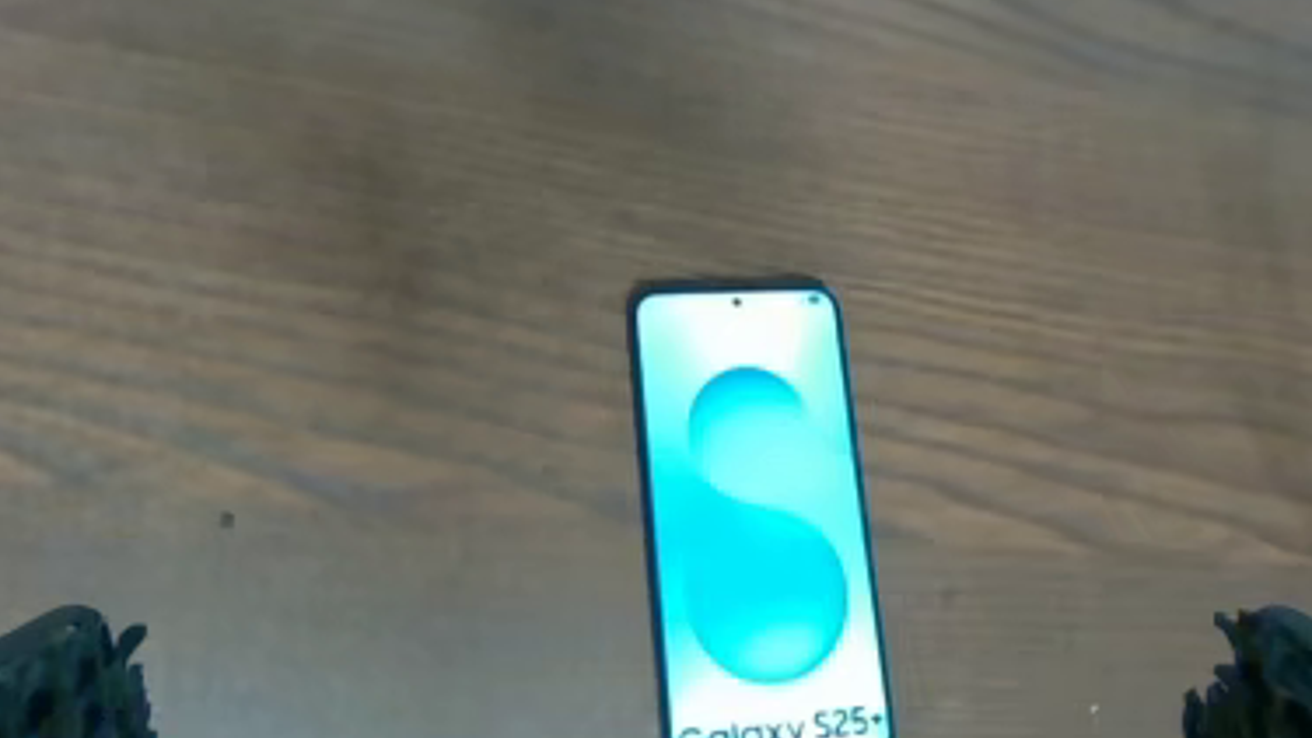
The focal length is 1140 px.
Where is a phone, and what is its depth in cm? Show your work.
Location: (750, 477)
Edge pixels: (648, 538), (864, 514)
Span in the image = √((864 − 648)² + (538 − 514)²) = 217 px
Physical span ≈ 7.4 cm
Depth = focal length × physical span / span in the image = 1140 × 7.4 / 217 = 38.9 cm
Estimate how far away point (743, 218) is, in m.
0.410
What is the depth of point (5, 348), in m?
0.333
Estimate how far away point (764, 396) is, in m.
0.383
